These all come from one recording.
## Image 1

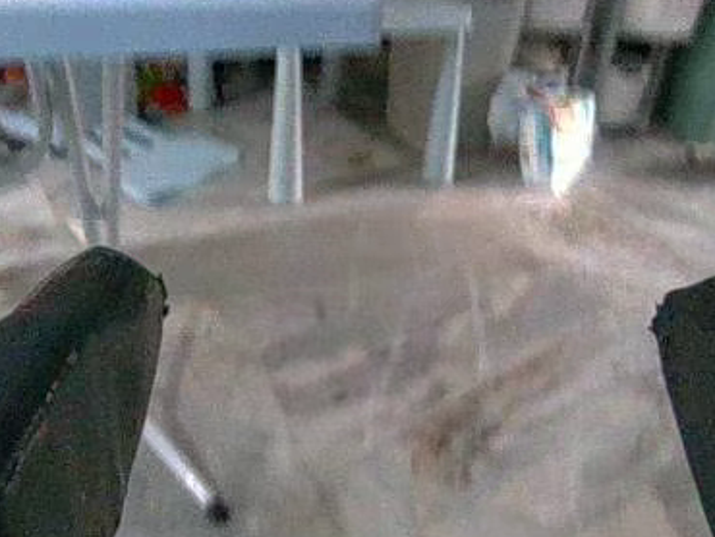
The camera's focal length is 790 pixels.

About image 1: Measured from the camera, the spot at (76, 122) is 103.8 centimeters away.
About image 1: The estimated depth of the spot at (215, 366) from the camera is 132.3 centimeters.
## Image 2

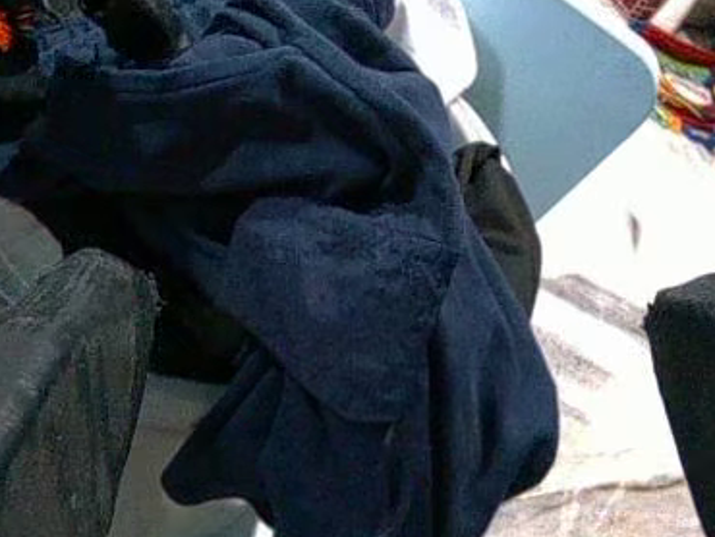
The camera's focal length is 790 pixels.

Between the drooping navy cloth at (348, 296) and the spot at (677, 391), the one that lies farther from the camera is the drooping navy cloth at (348, 296).
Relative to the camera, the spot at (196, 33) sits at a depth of 31.5 centimeters.
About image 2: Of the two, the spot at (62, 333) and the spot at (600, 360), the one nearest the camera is the spot at (62, 333).
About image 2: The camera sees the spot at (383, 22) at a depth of 41.9 centimeters.
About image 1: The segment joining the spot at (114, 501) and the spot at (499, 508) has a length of 110.1 centimeters.
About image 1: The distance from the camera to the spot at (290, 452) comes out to 116.7 centimeters.
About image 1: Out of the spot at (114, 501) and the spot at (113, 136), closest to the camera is the spot at (114, 501).
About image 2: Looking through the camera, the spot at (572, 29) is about 49.0 centimeters away.
